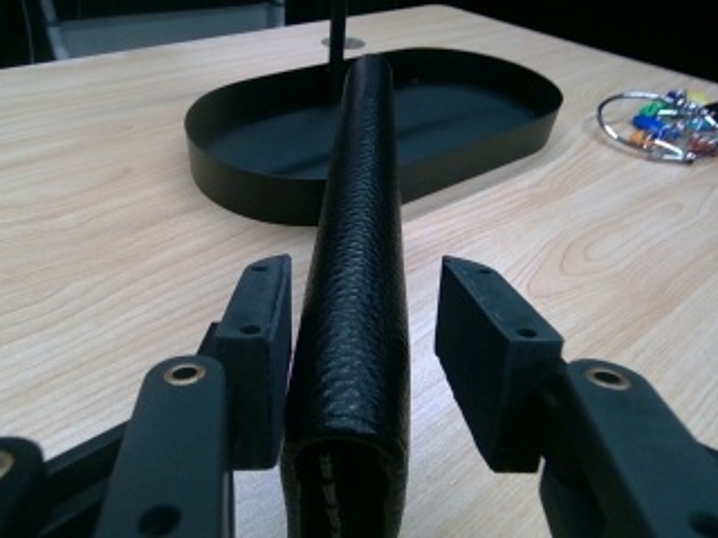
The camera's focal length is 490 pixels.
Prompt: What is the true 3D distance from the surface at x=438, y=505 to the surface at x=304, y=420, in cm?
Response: 10.7 cm

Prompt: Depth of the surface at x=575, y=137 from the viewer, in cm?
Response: 39.5 cm

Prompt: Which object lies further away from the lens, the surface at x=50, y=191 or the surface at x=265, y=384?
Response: the surface at x=50, y=191

